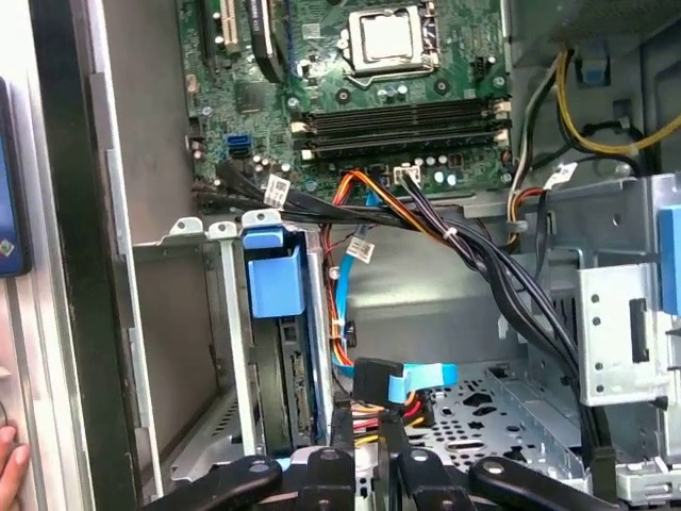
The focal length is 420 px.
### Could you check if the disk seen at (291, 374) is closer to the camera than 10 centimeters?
no

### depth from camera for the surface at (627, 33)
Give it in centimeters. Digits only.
28.2

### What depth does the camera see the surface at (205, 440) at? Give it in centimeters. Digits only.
23.4

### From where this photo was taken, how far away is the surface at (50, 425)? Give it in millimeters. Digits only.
359

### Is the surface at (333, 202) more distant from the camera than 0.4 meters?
no

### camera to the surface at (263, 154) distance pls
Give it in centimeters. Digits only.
32.2

